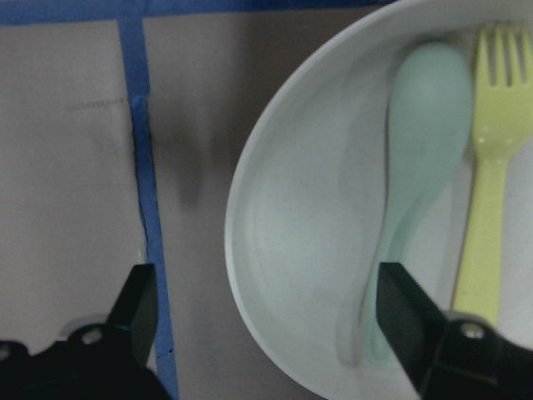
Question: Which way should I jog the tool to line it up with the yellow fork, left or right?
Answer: Right.

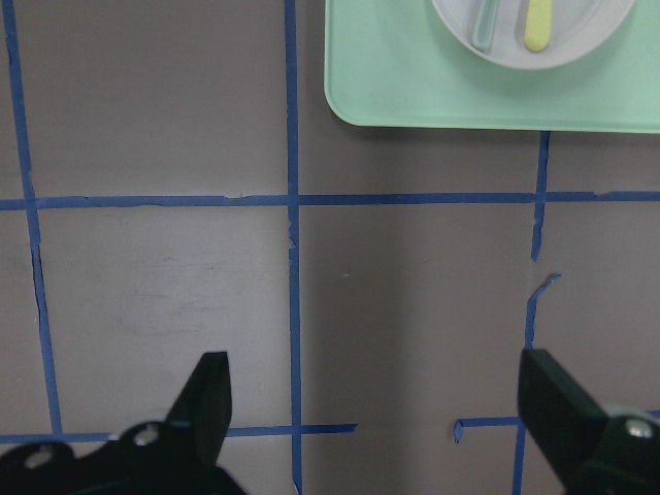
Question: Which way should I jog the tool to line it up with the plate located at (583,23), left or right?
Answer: Right.

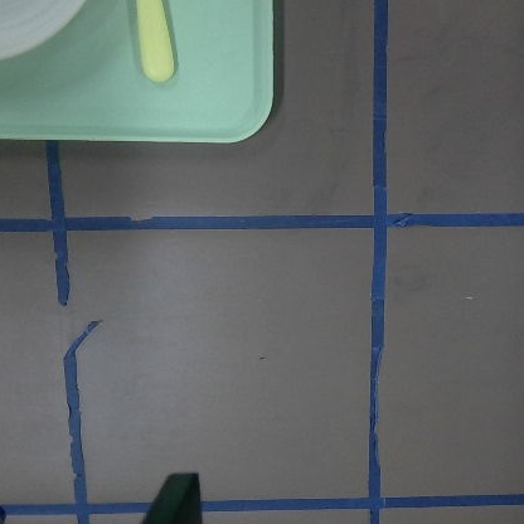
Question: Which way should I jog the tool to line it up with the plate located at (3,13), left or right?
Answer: Left.

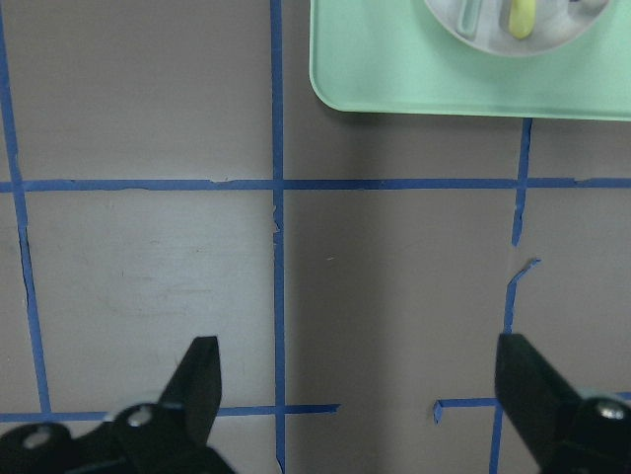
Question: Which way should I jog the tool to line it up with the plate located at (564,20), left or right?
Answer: Right.

